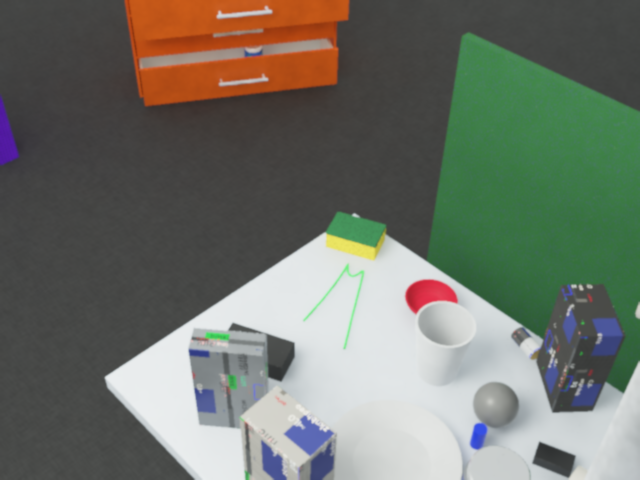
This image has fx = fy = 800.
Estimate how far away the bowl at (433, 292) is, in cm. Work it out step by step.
Actual span ≈ 8.0 cm
Endpoints: (405, 300), (450, 288)
Apparent span = √((450 - 405)² + (300 - 288)²) = 47 px
Depth = focal length · actual span / apparent span = 800 · 8.0 / 47 = 136.2 cm
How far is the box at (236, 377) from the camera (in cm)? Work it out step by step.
Actual span ≈ 10.4 cm
Endpoints: (192, 379), (267, 376)
Apparent span = √((267 - 192)² + (379 - 376)²) = 75 px
Depth = focal length · actual span / apparent span = 800 · 10.4 / 75 = 110.9 cm
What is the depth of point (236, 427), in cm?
116.5
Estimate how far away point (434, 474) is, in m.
1.114
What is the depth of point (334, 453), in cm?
100.7
